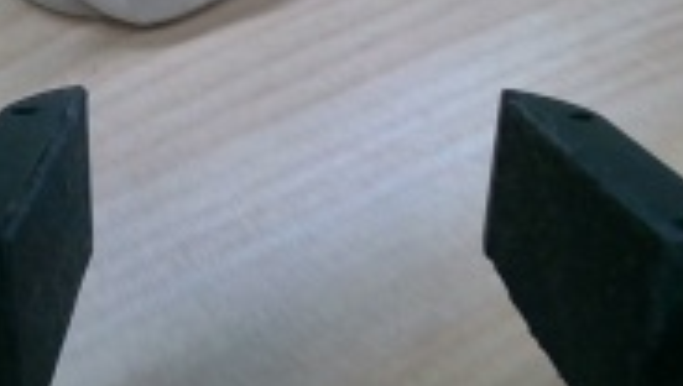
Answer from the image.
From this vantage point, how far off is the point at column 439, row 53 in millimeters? 171 millimeters
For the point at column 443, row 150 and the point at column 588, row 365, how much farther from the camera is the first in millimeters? 72 millimeters
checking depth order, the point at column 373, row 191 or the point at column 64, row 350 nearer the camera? the point at column 64, row 350
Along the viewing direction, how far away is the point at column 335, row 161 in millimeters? 154 millimeters
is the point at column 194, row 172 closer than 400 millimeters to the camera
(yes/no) yes
